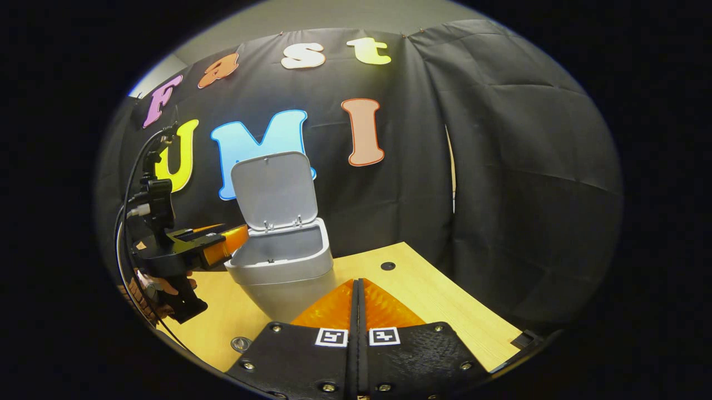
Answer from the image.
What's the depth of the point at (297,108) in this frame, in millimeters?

About 501 millimeters.

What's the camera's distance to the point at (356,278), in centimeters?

About 53.6 centimeters.

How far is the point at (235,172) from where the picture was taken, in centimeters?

About 32.1 centimeters.

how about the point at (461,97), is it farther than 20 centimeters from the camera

Yes.

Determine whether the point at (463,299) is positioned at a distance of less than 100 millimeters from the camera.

No.

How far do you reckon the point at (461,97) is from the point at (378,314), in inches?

About 29.5 inches.

